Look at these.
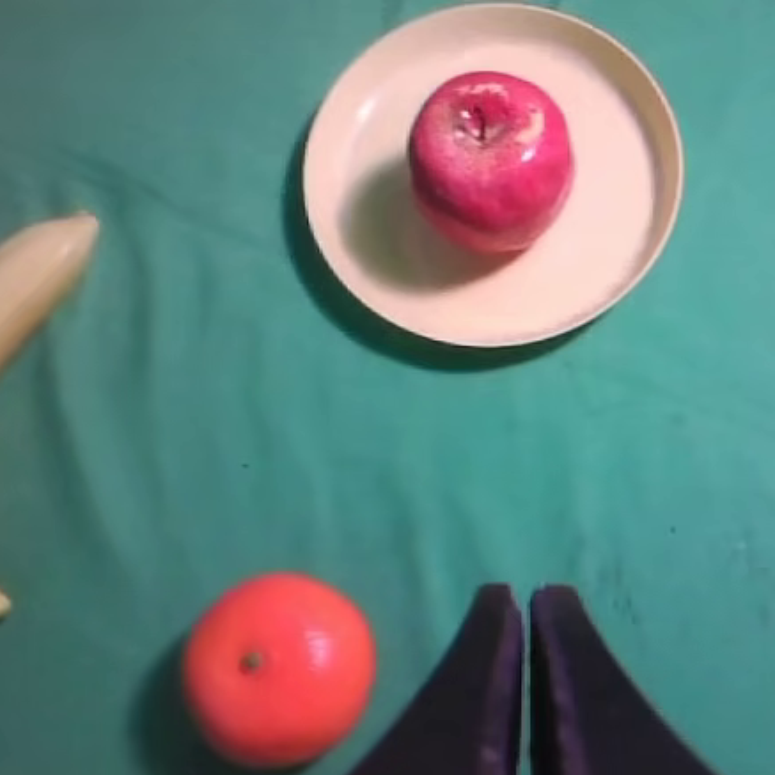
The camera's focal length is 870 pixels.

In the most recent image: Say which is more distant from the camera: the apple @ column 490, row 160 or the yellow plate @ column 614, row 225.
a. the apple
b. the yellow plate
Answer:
b
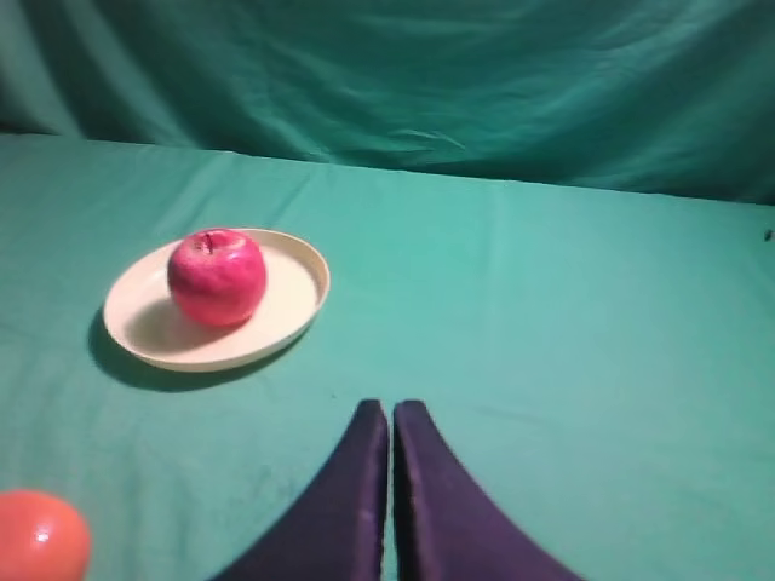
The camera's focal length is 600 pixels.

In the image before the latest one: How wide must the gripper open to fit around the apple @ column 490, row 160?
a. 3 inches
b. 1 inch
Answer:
a
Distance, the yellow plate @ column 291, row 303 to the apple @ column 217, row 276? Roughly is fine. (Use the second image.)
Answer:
3 inches.
